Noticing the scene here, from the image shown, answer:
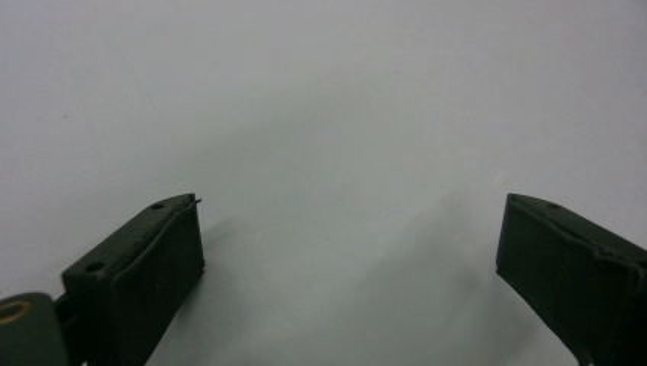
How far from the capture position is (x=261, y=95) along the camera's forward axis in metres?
0.13

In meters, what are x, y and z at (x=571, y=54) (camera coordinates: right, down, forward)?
(0.129, -0.068, 0.171)

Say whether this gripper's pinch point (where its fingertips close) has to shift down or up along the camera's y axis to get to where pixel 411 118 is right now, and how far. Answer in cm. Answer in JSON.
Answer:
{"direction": "up", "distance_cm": 3.4}

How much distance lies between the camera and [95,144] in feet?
0.37

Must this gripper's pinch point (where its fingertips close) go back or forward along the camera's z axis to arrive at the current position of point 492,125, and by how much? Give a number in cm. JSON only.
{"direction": "forward", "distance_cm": 2.6}

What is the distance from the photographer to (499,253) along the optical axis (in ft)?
0.31

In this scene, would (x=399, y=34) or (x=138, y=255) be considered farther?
(x=399, y=34)

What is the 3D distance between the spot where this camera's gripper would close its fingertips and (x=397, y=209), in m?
0.02

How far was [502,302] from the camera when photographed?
102 millimetres

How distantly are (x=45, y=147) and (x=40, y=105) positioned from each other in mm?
20

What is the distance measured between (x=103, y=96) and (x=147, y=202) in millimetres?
51

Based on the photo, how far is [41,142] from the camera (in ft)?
0.37

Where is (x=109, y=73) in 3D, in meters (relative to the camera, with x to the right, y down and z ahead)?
(-0.085, -0.043, 0.130)

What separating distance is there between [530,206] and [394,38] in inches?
4.49

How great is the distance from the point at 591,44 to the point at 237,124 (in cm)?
19.2

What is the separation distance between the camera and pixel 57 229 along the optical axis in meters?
0.10

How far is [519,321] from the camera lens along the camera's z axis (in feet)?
0.33

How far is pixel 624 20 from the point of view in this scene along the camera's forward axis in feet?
0.63

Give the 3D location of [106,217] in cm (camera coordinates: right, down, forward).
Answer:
(-6.7, 1.1, 10.2)

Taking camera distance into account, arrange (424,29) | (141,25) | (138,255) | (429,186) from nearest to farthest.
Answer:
(138,255) → (429,186) → (141,25) → (424,29)

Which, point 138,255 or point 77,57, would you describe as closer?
point 138,255

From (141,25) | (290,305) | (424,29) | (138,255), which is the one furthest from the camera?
(424,29)

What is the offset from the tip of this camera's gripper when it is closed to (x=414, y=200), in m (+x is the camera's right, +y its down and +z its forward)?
(0.022, -0.001, 0.003)

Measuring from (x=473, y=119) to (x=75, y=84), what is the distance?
16.0 cm

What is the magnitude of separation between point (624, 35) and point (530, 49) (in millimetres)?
66

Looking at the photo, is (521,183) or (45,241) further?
(521,183)

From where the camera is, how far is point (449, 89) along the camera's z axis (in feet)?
0.48
